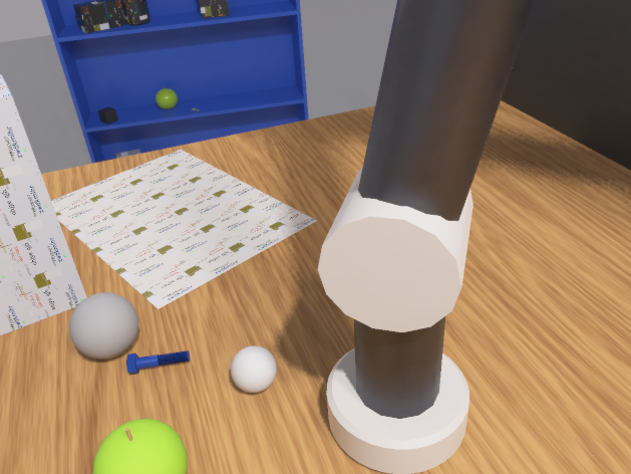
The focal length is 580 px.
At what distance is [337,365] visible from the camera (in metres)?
0.435

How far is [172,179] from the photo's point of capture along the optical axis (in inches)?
30.60

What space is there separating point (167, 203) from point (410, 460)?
464mm

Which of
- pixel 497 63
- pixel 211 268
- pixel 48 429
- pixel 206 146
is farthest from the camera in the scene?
pixel 206 146

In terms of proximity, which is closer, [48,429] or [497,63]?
[497,63]

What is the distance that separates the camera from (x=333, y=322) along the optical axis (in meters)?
0.524

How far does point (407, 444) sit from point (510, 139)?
559mm

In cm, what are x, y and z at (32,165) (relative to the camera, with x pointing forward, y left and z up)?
(48.3, 23.7, 6.0)

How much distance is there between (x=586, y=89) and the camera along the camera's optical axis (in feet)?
2.478

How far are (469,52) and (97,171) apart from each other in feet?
2.225

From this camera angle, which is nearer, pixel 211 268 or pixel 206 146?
pixel 211 268

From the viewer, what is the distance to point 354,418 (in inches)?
15.46

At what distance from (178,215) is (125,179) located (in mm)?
138

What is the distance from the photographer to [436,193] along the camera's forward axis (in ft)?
0.950

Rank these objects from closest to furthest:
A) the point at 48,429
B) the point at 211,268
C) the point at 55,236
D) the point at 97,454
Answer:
the point at 97,454 → the point at 48,429 → the point at 55,236 → the point at 211,268

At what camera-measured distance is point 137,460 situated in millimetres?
356

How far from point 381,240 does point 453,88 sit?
0.083m

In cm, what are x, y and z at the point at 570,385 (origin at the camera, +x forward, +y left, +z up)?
(44.8, -19.8, -11.5)

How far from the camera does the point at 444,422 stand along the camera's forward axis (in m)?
0.385

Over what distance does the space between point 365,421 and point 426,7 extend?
0.266 metres

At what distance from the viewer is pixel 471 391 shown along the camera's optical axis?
17.70 inches

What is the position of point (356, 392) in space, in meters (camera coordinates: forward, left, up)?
(0.411, -0.029, -0.110)
